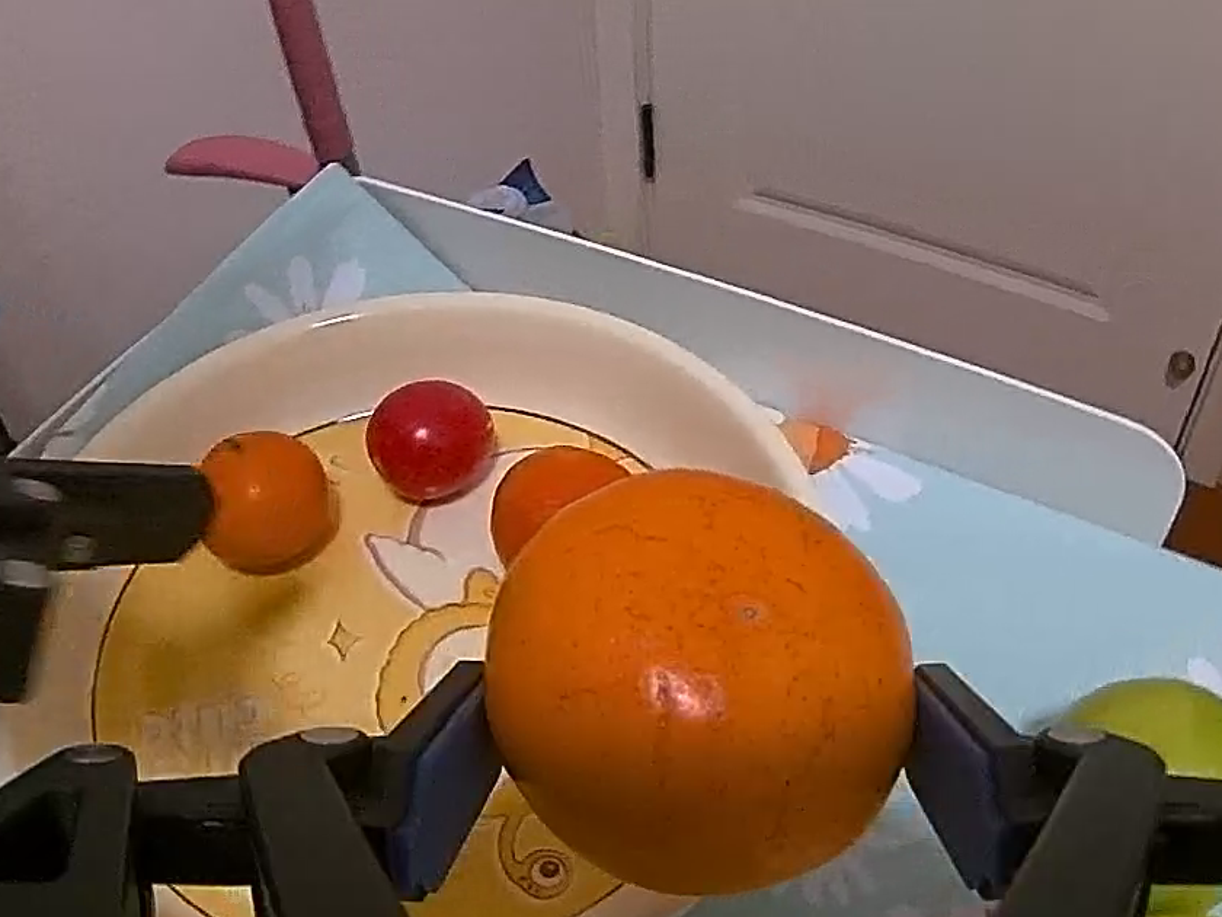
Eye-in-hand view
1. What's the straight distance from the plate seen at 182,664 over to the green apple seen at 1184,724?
About 229 millimetres
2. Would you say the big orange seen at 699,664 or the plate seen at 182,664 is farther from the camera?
The plate
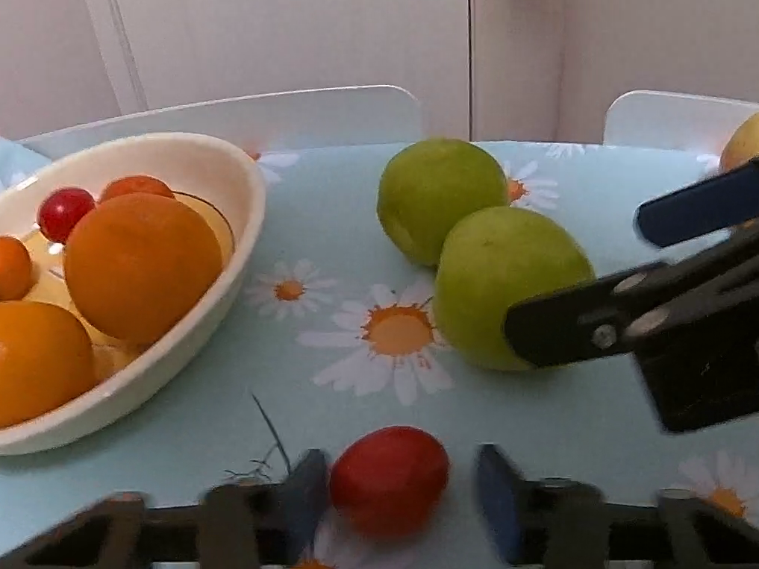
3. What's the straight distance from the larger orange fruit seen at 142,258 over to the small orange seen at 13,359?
About 56 millimetres
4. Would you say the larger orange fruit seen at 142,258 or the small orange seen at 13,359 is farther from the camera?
The larger orange fruit
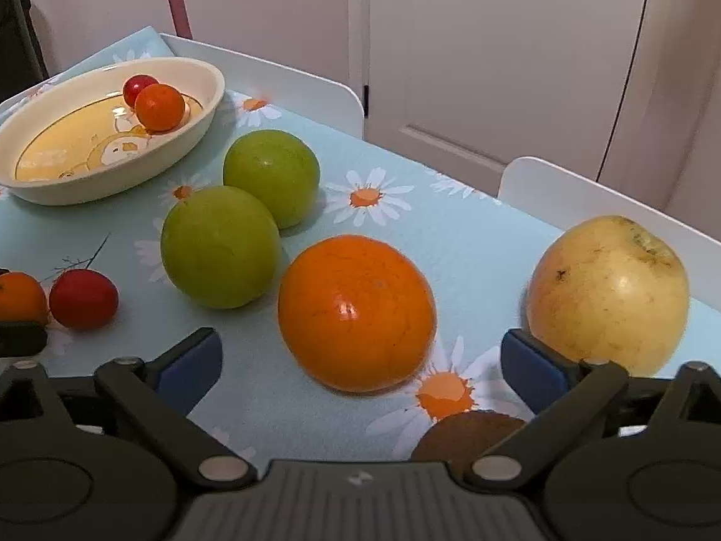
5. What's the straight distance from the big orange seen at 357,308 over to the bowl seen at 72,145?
About 296 millimetres
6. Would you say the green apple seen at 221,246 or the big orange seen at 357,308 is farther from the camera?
The green apple
